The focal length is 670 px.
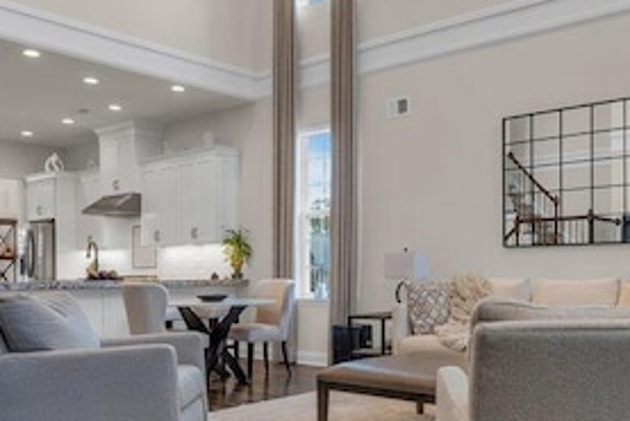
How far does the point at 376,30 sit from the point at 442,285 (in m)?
2.92

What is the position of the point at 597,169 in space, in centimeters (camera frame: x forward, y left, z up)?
(507, -226, 33)

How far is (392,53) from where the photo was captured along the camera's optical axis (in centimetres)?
675

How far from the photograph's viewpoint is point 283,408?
4798mm

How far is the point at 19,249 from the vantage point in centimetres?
1160

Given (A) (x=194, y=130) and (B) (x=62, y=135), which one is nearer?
(A) (x=194, y=130)

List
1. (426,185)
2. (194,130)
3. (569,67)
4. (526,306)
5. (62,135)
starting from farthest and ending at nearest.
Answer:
(62,135)
(194,130)
(426,185)
(569,67)
(526,306)

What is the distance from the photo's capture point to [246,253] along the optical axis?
8198 millimetres

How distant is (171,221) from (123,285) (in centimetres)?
254

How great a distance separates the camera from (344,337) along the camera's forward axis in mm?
6168

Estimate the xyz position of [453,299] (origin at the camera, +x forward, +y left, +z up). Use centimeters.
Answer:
(529, -114, -73)

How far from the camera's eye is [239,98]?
8175mm

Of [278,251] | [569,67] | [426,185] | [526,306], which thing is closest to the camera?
[526,306]

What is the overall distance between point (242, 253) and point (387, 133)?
2.48 meters

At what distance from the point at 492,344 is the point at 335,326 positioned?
5.06m

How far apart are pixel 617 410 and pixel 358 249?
18.3 ft

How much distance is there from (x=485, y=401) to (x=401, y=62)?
5603 millimetres

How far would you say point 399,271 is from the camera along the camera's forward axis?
5.82 metres

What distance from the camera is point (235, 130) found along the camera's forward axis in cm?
856

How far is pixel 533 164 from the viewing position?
18.0 ft

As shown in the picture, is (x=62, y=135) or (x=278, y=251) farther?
(x=62, y=135)

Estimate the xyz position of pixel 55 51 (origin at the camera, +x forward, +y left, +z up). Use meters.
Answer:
(6.63, 2.22, 1.38)

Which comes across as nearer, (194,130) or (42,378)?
(42,378)
